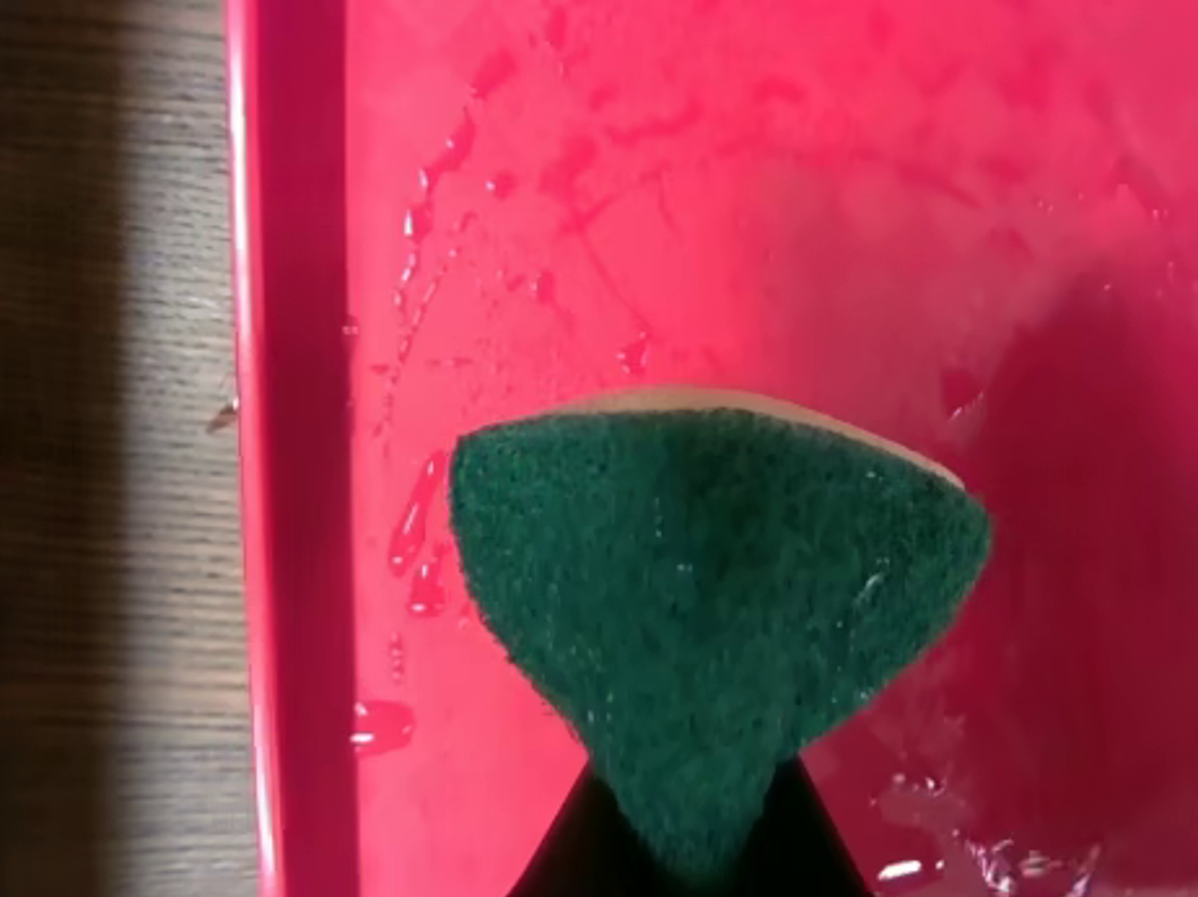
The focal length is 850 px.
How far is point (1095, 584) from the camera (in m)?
0.18
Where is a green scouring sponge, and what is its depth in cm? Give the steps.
Pixel: (724, 556)
Edge pixels: (510, 422), (850, 711)
Apparent span = √((850 − 510)² + (711 − 422)²) = 446 px
Physical span ≈ 4.0 cm
Depth = focal length × physical span ÷ apparent span = 850 × 4.0 ÷ 446 = 7.6 cm
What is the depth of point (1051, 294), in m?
0.17
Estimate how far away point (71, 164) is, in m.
0.13
